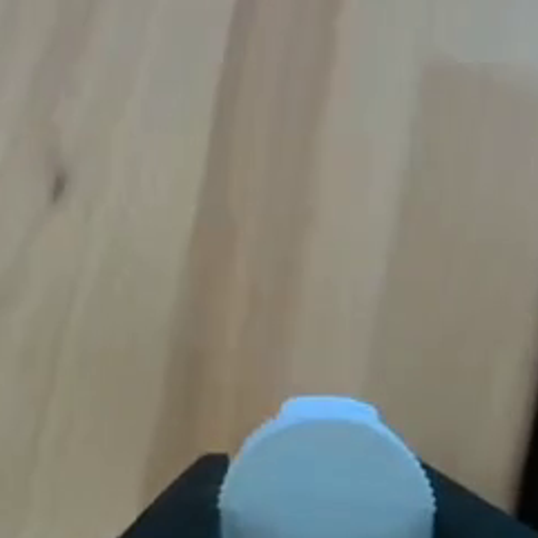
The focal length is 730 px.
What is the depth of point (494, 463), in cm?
18.7
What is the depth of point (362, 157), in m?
0.17
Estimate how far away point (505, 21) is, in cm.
18.1
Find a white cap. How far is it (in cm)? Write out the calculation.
Location: (324, 498)
Endpoints: (222, 519), (431, 519)
Size in pixels = 431 − 222 = 209 px
Physical size ≈ 2.4 cm
Distance = focal length × physical size / size in pixels = 730 × 2.4 / 209 = 8.4 cm
